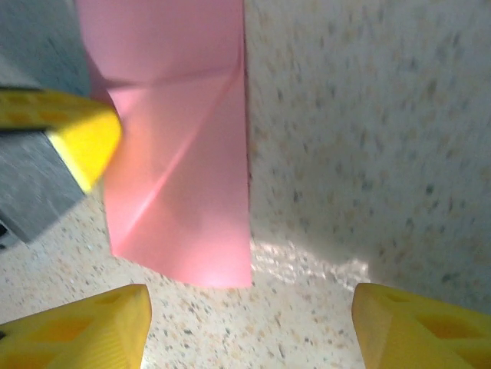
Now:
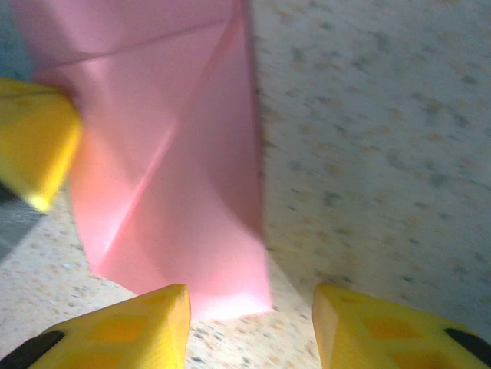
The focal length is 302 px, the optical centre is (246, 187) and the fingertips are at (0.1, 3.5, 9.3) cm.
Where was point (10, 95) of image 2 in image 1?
[75, 105]
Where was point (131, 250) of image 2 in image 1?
[146, 235]
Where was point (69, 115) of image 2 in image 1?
[114, 124]
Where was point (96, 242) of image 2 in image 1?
[118, 227]
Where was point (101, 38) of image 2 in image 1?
[142, 70]
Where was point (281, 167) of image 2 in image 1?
[264, 172]
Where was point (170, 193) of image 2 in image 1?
[182, 188]
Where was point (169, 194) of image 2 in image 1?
[182, 190]
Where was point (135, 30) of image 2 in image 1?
[166, 68]
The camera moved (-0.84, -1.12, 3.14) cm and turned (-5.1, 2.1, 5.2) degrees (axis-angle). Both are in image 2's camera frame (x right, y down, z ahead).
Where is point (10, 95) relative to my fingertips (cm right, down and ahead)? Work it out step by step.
Match in image 1: (75, 105)
Lens distortion: small
Corrected for the turn = (75, 105) rotated by (5.1, -2.1, -5.2) degrees = (47, 91)
Shift in x = 47 - 10 = 37 px
Pixels from centre = 47 - 246 = -199 px
Depth = (focal length * move right - pixels from centre * move ahead) / shift = (302 * (-0.84) - (-199) * 3.14) / 37 = (-253.68 - (-624.86)) / 37 = 371.18 / 37 = 10.0 cm
Right of the camera ≈ -8.0 cm
Down from the camera ≈ -3.1 cm
Offset = (right, down, depth) - fingertips = (-8.0, -3.1, 10.0) - (0.1, 3.5, 9.3) = (-8.1, -6.6, 0.7) cm
Between the fingers? no
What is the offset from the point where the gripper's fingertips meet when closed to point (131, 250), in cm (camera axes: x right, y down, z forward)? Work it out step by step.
Match in image 1: (146, 235)
Lens distortion: small
Corrected for the turn = (146, 235) rotated by (5.1, -2.1, -5.2) degrees = (138, 218)
Shift in y = 218 - 250 = -32 px
Pixels from centre = 218 - 187 = 31 px
Depth = (focal length * move down - pixels from centre * move ahead) / shift = (302 * (-1.12) - 31 * 3.14) / (-32) = (-338.24 - 97.34) / (-32) = -435.58 / (-32) = 13.6 cm
Right of the camera = (x - centre x) * depth / focal length = (131 - 246) * 13.6 / 302 = -5.2 cm
Down from the camera = (y - centre y) * depth / focal length = (250 - 187) * 13.6 / 302 = 2.8 cm
Offset = (right, down, depth) - fingertips = (-5.2, 2.8, 13.6) - (0.1, 3.5, 9.3) = (-5.3, -0.7, 4.3) cm
Between the fingers? no
